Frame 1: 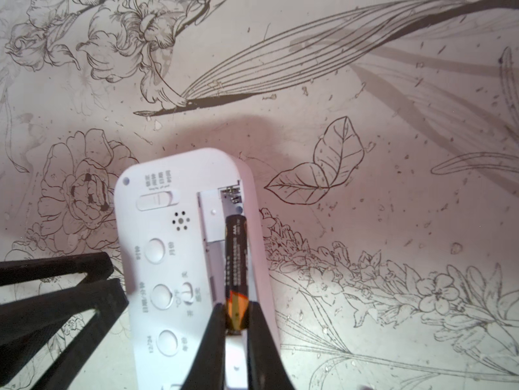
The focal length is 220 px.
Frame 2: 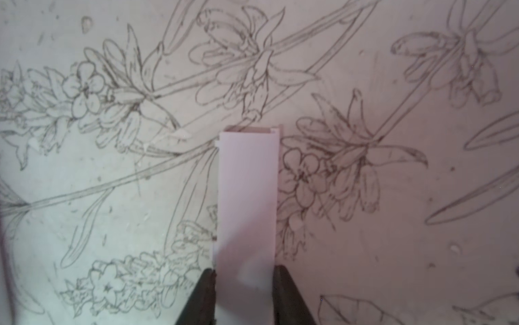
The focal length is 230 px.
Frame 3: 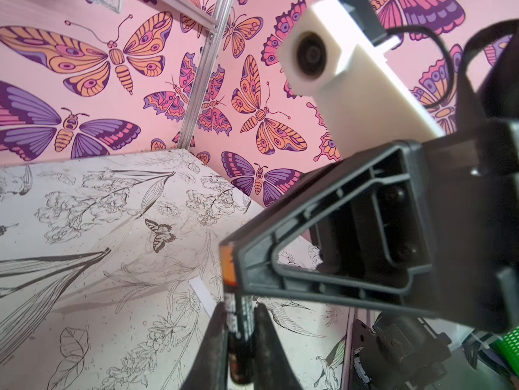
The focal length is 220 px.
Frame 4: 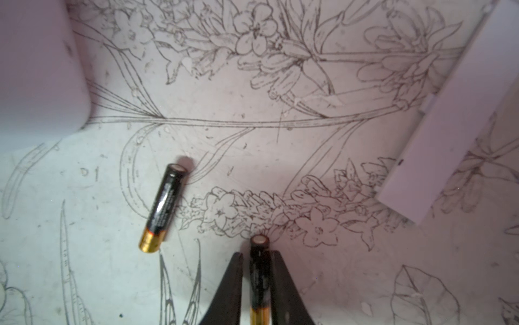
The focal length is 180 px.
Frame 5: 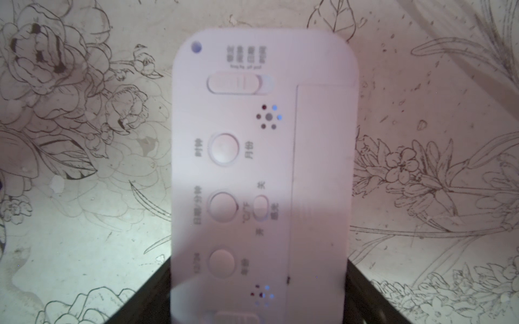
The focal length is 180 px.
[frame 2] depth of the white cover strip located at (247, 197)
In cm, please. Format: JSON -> {"answer_cm": 9.5}
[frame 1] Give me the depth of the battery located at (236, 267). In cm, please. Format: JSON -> {"answer_cm": 9.0}
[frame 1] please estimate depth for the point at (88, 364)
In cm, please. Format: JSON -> {"answer_cm": 17.2}
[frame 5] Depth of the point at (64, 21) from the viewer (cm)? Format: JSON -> {"answer_cm": 12.2}
